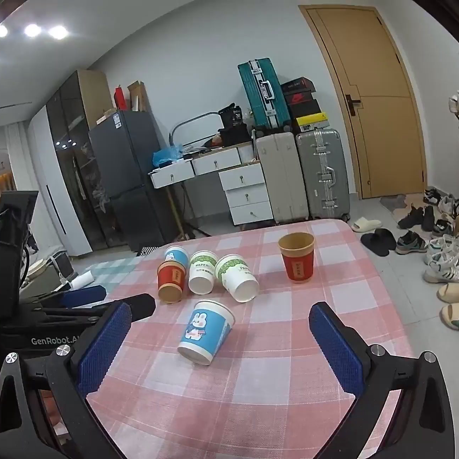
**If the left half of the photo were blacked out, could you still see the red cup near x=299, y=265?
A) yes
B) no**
A

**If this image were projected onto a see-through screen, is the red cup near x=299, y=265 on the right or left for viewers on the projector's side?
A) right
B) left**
A

